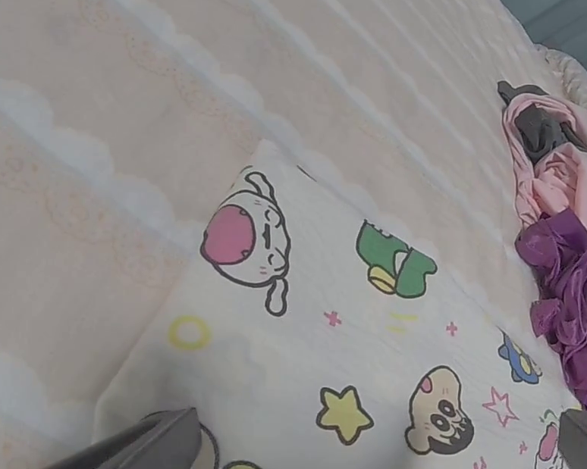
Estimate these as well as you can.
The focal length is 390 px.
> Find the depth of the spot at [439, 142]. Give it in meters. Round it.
I'd estimate 0.31 meters.
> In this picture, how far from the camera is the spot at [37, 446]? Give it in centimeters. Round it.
Somewhere near 10 centimeters.
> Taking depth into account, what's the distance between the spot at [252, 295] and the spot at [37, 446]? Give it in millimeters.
Close to 80 millimeters.
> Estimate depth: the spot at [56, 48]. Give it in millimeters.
Around 141 millimeters.
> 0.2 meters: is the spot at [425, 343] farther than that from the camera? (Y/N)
N
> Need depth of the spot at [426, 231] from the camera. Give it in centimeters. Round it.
I'd estimate 25 centimeters.
